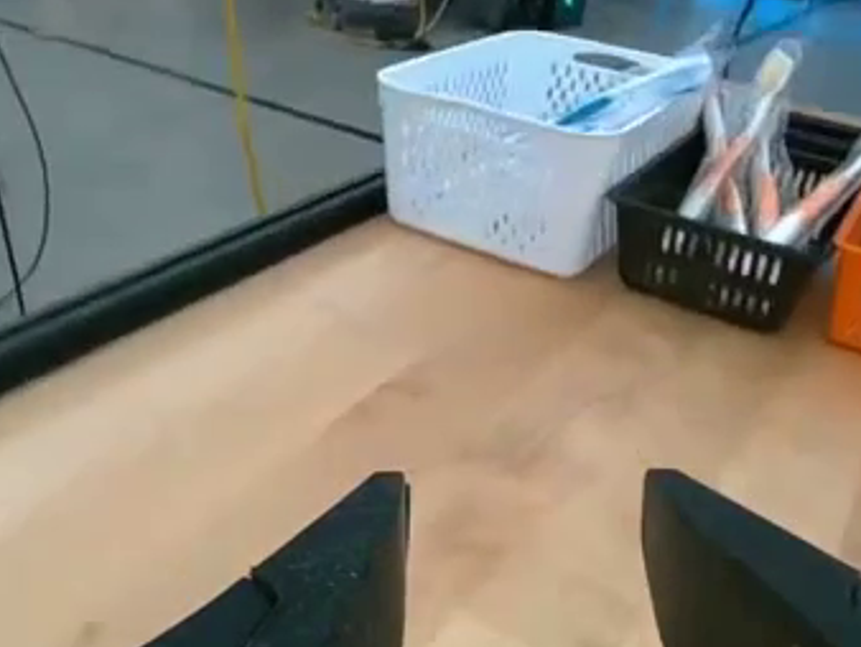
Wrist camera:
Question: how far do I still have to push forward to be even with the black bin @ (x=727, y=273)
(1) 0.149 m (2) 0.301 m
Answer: 2

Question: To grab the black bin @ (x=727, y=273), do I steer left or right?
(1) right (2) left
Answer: 1

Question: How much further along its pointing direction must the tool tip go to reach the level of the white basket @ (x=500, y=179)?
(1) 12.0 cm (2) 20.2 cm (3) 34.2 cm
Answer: 3

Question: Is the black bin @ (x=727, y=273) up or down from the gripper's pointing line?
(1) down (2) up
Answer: 1

